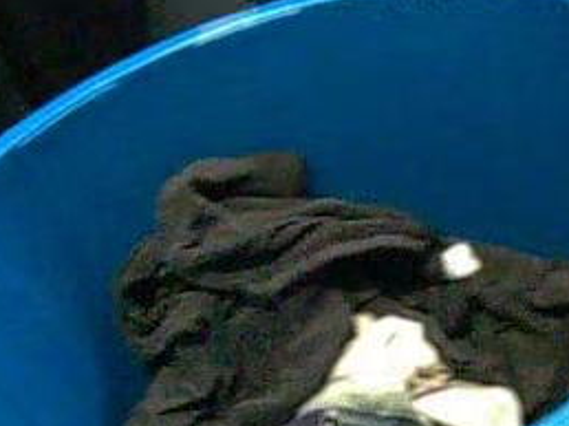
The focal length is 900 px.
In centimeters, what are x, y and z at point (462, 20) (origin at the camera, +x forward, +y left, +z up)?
(39.2, -7.8, 8.4)

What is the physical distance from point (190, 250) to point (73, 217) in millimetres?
57

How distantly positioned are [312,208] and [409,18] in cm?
9.6

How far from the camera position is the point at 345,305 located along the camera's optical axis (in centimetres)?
38.3

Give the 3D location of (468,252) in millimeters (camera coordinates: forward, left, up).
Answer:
(411, -87, -18)

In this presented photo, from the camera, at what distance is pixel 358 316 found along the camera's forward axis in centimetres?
38.3

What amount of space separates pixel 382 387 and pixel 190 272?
0.105 metres

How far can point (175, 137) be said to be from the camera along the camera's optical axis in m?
0.442

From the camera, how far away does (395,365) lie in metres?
0.358

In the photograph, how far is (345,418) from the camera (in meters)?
0.352

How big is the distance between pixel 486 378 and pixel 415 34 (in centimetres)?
16.0

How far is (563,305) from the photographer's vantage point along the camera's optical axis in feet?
1.258

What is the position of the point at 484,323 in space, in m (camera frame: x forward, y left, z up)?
(0.393, -0.091, -0.050)

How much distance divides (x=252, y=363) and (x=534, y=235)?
0.148m

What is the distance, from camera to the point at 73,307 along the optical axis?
1.362 ft

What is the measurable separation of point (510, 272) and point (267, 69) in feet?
0.495

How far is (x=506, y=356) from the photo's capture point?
373 mm

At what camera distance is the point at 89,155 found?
42.8 centimetres
